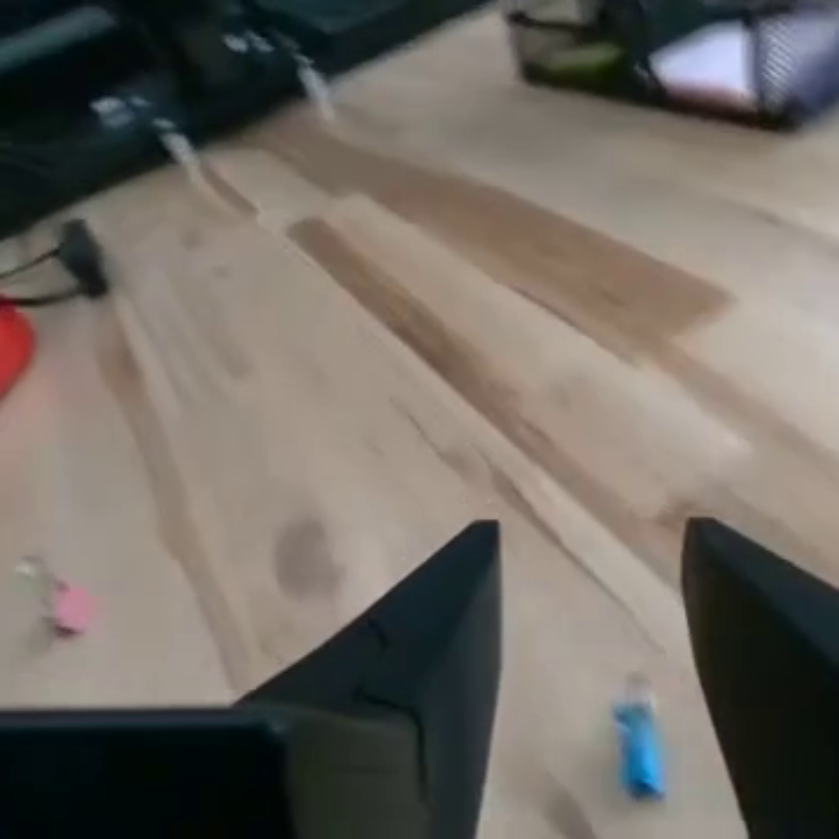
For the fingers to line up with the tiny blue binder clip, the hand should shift 1 centimeter to the right.
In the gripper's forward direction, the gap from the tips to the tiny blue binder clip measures 2 centimeters.
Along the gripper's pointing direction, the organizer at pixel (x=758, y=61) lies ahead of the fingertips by 24 centimeters.
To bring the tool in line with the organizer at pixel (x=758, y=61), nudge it right.
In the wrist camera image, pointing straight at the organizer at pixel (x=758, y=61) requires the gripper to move up.
